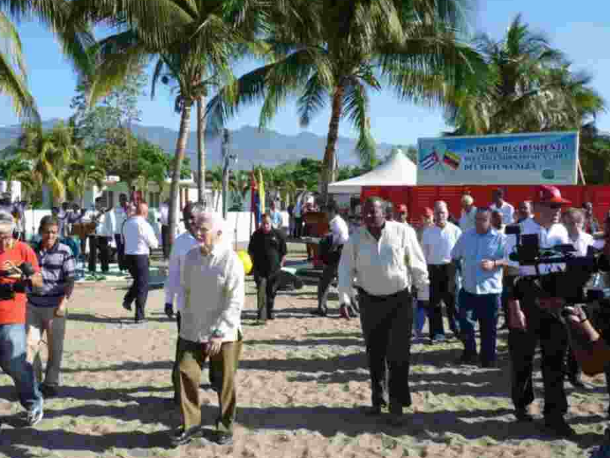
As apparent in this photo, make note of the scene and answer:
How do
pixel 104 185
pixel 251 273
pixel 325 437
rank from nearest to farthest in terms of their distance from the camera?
pixel 325 437 < pixel 251 273 < pixel 104 185

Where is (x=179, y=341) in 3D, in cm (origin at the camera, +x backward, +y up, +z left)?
(-496, -90, 100)

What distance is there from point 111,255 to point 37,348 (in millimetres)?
12768

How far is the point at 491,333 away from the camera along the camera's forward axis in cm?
707

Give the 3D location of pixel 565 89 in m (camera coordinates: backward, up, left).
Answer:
(-27.71, 6.18, -11.55)

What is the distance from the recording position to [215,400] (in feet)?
20.0

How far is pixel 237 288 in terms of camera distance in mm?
4807

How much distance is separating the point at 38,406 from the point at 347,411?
2712 millimetres

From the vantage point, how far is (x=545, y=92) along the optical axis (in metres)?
24.5

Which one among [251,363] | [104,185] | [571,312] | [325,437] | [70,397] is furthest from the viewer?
[104,185]

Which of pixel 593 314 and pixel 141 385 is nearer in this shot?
pixel 593 314

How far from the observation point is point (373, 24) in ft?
50.2

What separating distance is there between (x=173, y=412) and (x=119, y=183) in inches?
1218

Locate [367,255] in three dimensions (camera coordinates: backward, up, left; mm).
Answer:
(-5395, -226, -541)

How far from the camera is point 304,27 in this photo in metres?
16.2

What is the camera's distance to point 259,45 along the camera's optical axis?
55.4ft

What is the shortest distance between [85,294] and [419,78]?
33.2 feet

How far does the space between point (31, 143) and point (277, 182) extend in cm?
2564

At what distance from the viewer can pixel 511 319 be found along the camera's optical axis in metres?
5.09

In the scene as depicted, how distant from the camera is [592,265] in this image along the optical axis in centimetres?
247

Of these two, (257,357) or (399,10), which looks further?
(399,10)

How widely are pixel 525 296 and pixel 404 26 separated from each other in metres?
14.0

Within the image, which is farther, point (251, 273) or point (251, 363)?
point (251, 273)
